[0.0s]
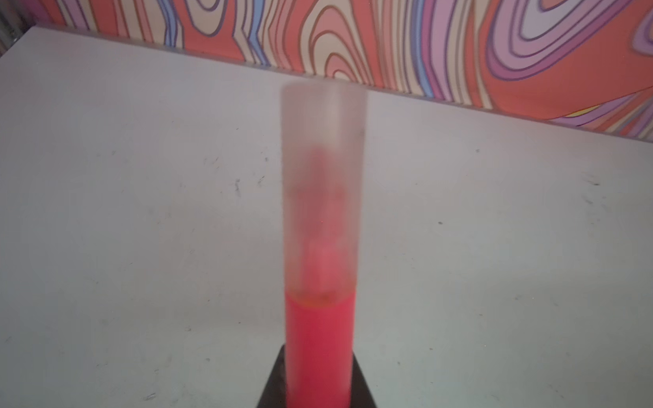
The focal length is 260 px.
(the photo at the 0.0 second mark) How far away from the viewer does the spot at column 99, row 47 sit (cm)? 35.8 cm or so.
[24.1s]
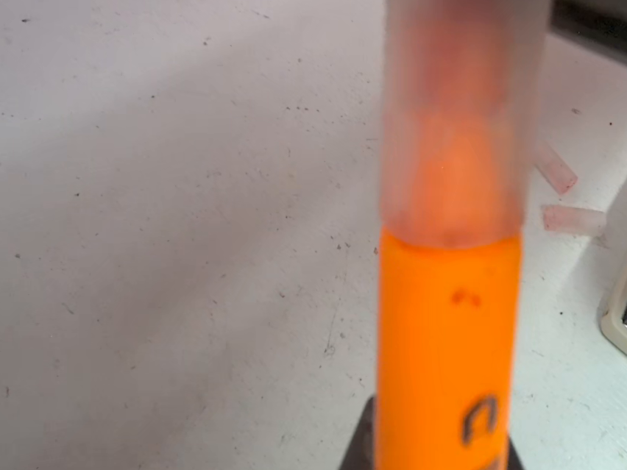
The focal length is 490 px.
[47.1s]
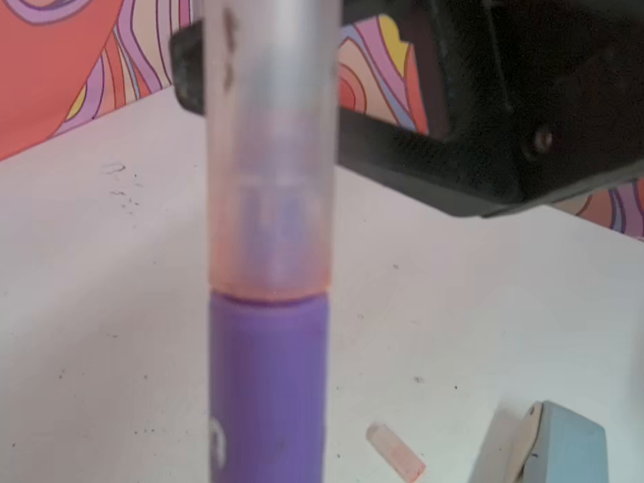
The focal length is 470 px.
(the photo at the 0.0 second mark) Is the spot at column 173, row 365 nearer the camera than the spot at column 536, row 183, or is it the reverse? It's the spot at column 173, row 365.
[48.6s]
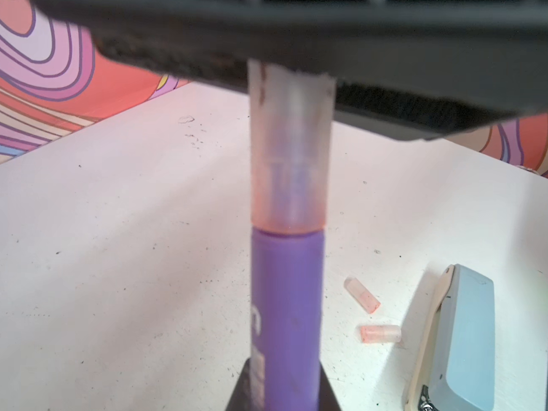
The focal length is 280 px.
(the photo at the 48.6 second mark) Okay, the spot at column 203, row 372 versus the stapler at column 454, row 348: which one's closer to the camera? Pretty sure it's the stapler at column 454, row 348.
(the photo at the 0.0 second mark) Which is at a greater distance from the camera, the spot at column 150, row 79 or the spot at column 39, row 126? The spot at column 150, row 79, by depth.
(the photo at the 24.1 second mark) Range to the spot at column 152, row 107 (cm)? About 31.9 cm from the camera.
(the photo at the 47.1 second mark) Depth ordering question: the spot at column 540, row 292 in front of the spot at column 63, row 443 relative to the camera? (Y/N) N
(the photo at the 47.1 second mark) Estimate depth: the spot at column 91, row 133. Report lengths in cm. It's 58.9 cm away.
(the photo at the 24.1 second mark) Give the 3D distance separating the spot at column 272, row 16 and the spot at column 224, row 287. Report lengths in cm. That's roughly 19.9 cm.
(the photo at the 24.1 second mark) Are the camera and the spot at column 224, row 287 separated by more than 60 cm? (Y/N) N
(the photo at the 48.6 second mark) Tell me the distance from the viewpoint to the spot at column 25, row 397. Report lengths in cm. Maybe 23.6 cm.
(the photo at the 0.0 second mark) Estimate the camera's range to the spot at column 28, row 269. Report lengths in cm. Around 20.8 cm.
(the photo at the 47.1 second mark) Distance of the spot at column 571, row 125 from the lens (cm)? Maybe 10.3 cm.
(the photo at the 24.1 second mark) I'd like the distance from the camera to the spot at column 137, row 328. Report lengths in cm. That's 25.9 cm.
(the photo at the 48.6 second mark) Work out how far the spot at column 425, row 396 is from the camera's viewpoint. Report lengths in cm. Looks like 23.1 cm.
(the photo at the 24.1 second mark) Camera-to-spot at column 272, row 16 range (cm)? Maybe 36.4 cm.
